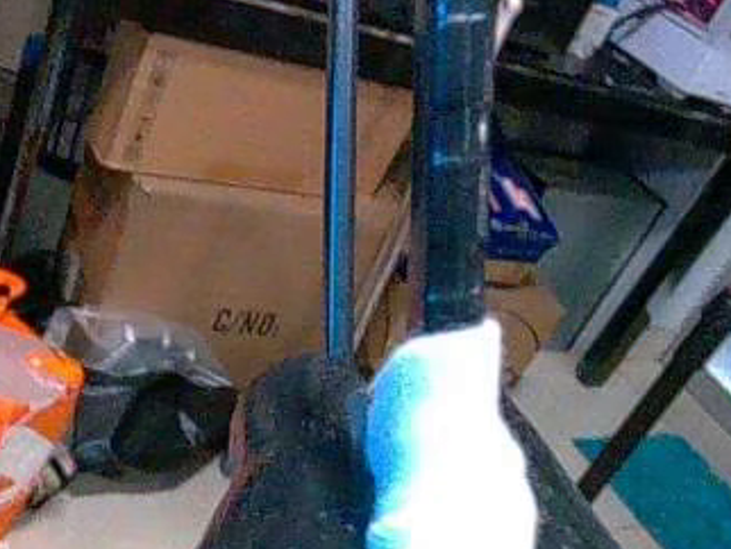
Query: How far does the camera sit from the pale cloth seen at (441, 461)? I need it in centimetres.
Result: Along the camera's viewing axis, the pale cloth seen at (441, 461) is 6.1 centimetres out.
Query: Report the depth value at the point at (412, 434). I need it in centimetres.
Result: The point at (412, 434) is at a depth of 6.2 centimetres.
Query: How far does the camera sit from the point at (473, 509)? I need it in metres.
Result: In camera coordinates, the point at (473, 509) has a depth of 0.060 metres.
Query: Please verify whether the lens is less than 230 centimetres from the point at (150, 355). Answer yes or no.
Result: yes
